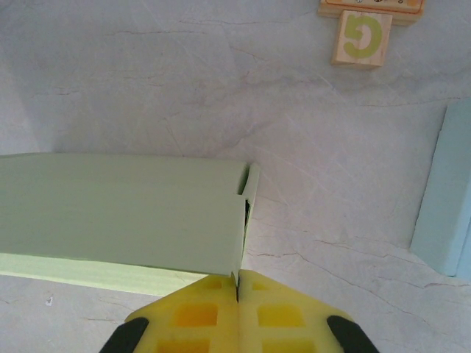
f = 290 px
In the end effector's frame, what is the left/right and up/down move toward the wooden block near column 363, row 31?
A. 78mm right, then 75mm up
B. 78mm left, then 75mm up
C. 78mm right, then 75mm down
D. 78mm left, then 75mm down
A. 78mm right, then 75mm up
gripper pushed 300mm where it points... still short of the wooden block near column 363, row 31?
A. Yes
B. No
B. No
